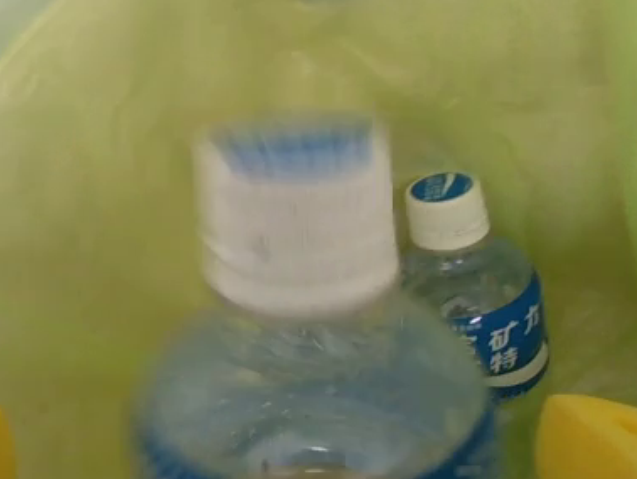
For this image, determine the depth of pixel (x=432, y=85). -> 216 millimetres
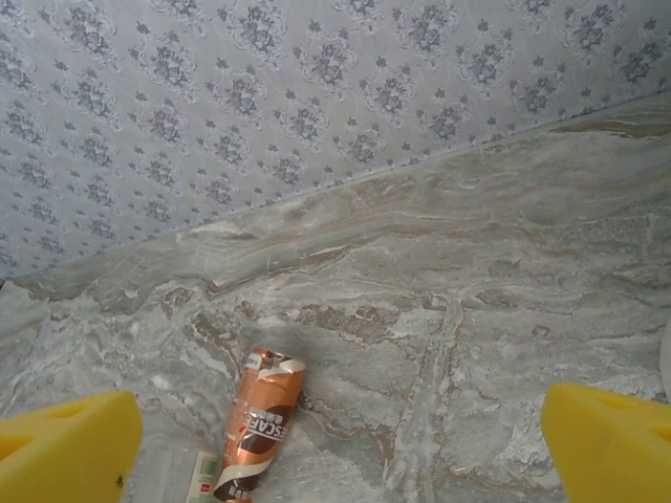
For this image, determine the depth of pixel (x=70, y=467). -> 72 millimetres
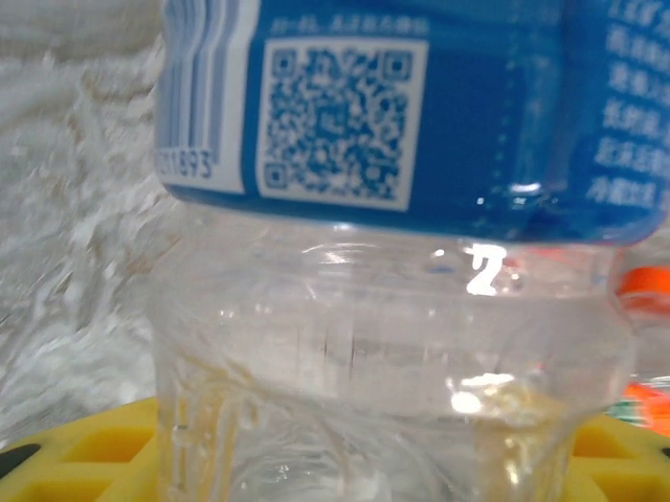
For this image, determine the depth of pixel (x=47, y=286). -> 249 millimetres
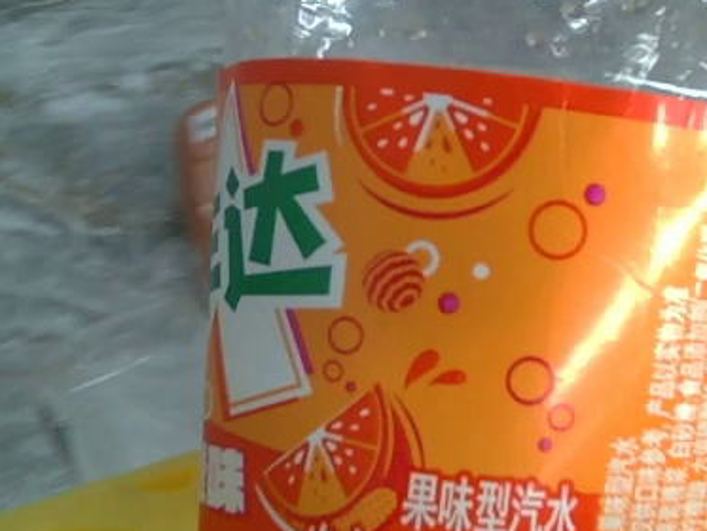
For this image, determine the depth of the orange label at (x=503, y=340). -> 55 millimetres
